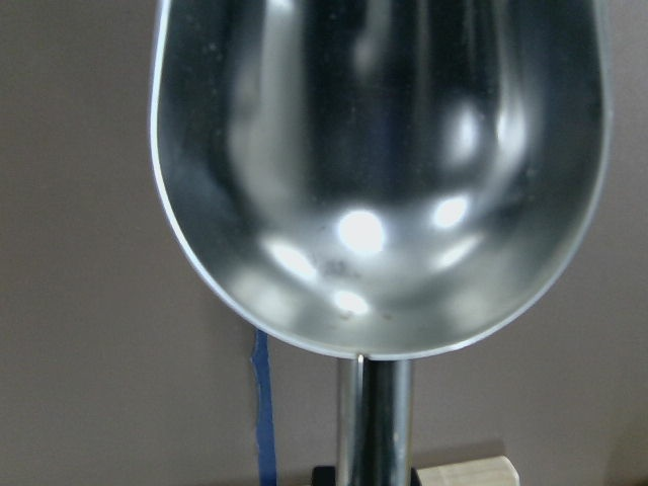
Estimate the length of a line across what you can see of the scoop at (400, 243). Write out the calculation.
True size ≈ 9.9 cm
Edges: (180, 243), (578, 243)
Apparent size = 578 − 180 = 398 px
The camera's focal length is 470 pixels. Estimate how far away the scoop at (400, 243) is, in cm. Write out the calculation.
Depth = focal length × true size / apparent size = 470 × 9.9 / 398 = 11.7 cm
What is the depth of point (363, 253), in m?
0.121
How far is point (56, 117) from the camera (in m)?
0.218
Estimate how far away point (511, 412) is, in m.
0.267
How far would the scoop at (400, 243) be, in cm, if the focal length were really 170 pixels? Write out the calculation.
Depth = focal length × true size / apparent size = 170 × 9.9 / 398 = 4.2 cm
